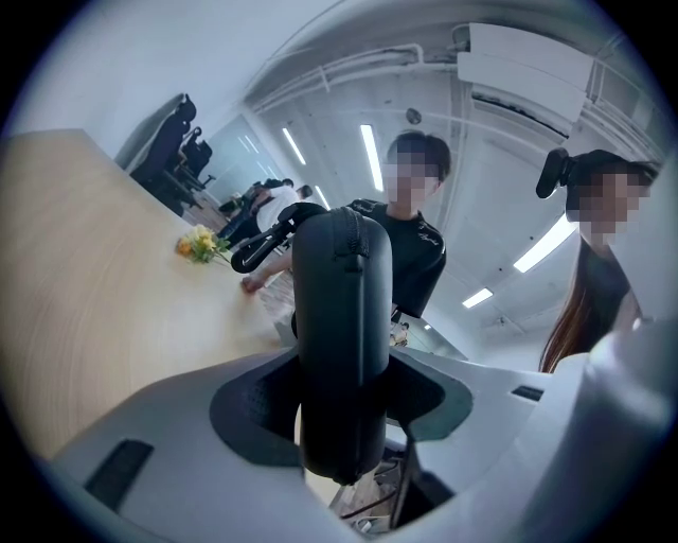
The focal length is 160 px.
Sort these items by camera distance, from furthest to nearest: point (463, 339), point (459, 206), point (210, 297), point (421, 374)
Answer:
point (463, 339) → point (459, 206) → point (210, 297) → point (421, 374)

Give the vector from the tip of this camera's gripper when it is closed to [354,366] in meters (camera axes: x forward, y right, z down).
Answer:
(-0.029, 0.000, 0.000)

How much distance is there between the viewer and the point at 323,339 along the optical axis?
8.4 cm

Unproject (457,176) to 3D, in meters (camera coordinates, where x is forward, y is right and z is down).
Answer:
(1.890, 1.754, -1.394)

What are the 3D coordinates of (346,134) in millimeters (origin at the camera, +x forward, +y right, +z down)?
(2994, 158, -3063)

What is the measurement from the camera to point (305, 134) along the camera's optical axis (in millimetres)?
3742

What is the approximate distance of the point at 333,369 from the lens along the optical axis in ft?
0.27

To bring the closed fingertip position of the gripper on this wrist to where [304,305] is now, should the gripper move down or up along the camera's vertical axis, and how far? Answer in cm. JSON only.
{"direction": "up", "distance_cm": 3.3}

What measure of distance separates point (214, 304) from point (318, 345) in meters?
0.47

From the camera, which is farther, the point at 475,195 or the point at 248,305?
the point at 475,195

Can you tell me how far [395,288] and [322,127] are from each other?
4618 mm

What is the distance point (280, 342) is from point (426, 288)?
545 millimetres

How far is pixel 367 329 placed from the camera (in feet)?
0.28

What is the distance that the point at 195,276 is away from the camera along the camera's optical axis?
39.1cm

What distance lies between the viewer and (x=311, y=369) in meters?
0.09

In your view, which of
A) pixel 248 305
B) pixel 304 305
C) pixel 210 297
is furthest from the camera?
pixel 248 305

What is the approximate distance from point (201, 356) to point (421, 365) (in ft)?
1.24

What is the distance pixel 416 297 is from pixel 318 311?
501 millimetres

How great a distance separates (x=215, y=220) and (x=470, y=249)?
17.864 ft

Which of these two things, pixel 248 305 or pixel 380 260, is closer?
pixel 380 260

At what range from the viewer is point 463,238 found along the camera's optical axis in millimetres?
2658

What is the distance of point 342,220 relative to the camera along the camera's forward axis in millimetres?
92

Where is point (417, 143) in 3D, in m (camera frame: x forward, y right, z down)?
(0.381, 0.234, -0.378)

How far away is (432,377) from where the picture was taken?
61mm

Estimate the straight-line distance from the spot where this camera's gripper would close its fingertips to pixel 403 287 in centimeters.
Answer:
44.3

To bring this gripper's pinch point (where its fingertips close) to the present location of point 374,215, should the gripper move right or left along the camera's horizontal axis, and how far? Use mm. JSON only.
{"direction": "right", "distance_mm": 128}

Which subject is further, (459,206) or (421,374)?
(459,206)
